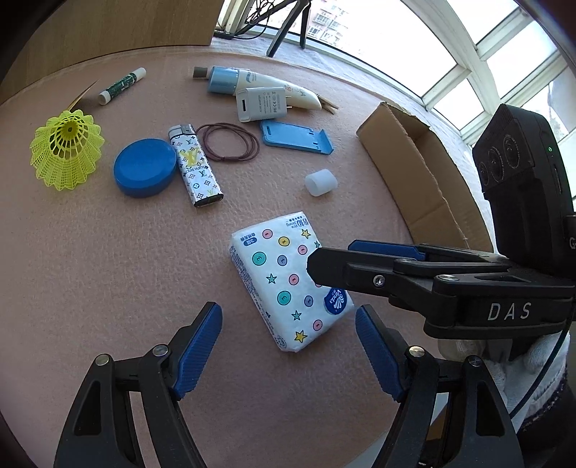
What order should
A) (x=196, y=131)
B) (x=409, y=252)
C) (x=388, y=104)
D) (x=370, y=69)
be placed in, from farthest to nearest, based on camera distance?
(x=370, y=69) → (x=388, y=104) → (x=196, y=131) → (x=409, y=252)

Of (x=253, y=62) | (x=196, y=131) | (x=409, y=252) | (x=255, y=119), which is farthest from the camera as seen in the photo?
(x=253, y=62)

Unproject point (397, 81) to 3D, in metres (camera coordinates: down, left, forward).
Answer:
(-0.665, -0.442, 0.636)

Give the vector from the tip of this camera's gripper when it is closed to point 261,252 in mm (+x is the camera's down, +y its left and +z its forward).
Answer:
(-31, 15, -7)

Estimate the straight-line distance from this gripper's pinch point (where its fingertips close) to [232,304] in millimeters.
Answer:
36

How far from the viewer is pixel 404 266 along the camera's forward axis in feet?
0.264

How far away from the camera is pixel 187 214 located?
141mm

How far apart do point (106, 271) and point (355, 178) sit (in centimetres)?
24.8

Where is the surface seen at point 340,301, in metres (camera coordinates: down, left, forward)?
(0.035, -0.032, 0.134)

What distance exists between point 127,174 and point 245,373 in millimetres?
154

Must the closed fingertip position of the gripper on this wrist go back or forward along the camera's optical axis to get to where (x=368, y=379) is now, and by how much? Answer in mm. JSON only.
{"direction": "forward", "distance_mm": 19}

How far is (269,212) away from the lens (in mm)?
169

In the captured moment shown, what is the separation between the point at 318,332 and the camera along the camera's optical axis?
0.121 metres

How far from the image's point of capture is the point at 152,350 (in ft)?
0.225

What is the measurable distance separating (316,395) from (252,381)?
48mm

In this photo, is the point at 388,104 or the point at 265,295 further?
the point at 388,104

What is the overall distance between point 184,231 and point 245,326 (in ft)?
0.243

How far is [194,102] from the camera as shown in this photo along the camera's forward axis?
7.20 inches

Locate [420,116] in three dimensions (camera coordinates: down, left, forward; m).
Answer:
(-0.474, -0.481, 0.604)

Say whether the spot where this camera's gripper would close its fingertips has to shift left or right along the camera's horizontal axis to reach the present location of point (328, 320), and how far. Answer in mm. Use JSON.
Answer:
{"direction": "right", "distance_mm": 23}

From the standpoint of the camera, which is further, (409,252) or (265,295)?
(409,252)

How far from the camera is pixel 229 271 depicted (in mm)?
140

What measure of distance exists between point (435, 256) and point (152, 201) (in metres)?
0.201

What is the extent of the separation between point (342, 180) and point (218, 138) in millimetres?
132

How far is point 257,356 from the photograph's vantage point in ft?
0.415

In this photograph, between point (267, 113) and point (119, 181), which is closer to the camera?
point (119, 181)

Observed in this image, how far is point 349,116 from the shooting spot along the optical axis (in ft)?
0.982
